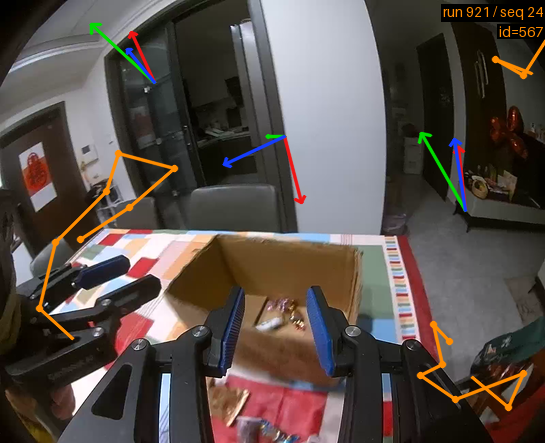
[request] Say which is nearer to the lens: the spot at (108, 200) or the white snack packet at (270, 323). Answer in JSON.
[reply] {"answer": "white snack packet at (270, 323)"}
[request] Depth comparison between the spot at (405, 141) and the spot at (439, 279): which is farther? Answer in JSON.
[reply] {"answer": "spot at (405, 141)"}
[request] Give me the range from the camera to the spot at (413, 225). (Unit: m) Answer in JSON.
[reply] {"answer_m": 1.70}
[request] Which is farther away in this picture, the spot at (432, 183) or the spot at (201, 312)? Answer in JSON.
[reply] {"answer": "spot at (432, 183)"}
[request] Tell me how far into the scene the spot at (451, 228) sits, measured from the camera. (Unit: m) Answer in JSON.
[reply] {"answer_m": 1.54}
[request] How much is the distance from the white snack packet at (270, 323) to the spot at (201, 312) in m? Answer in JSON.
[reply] {"answer_m": 0.16}
